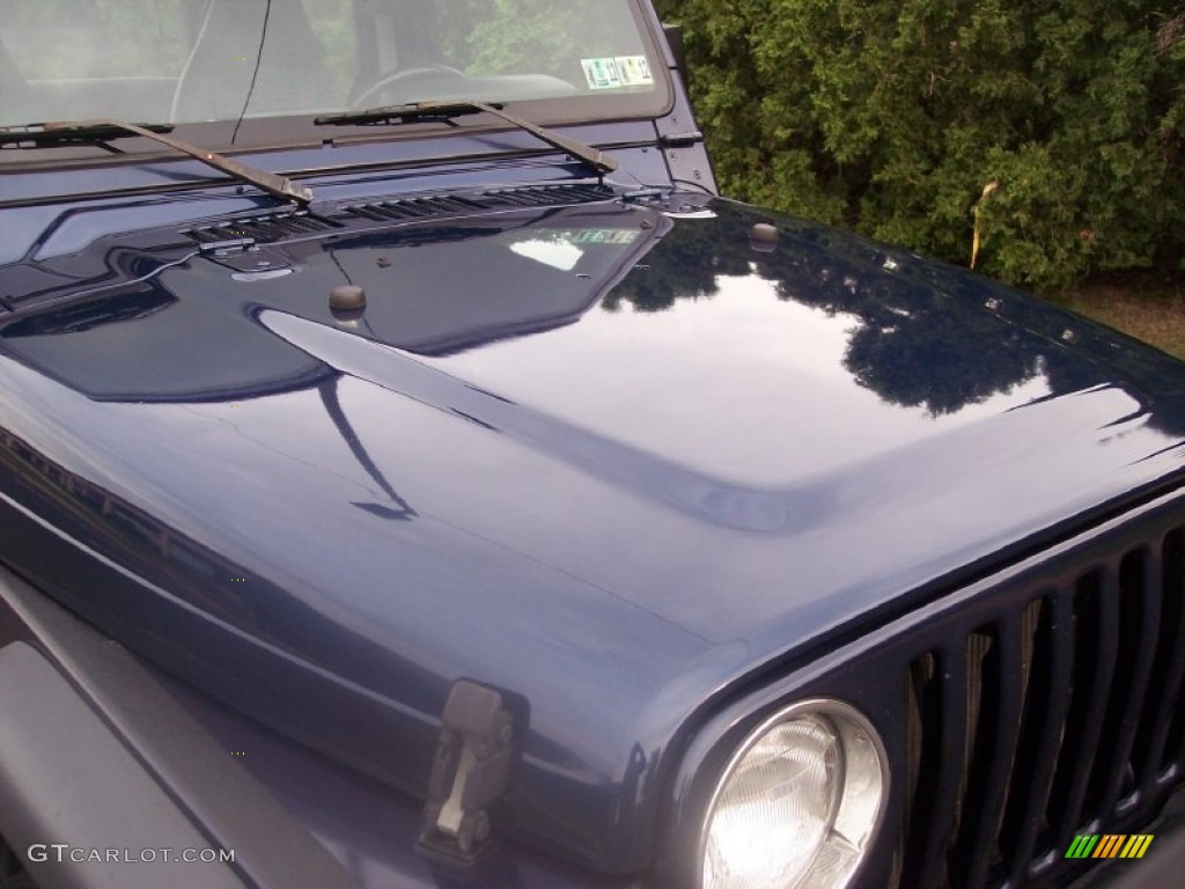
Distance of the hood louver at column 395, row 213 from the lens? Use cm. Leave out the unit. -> 351.0
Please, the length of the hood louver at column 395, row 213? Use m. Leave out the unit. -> 0.779
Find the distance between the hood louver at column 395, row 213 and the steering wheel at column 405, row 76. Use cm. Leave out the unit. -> 44.0
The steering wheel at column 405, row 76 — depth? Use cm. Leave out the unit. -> 382.2
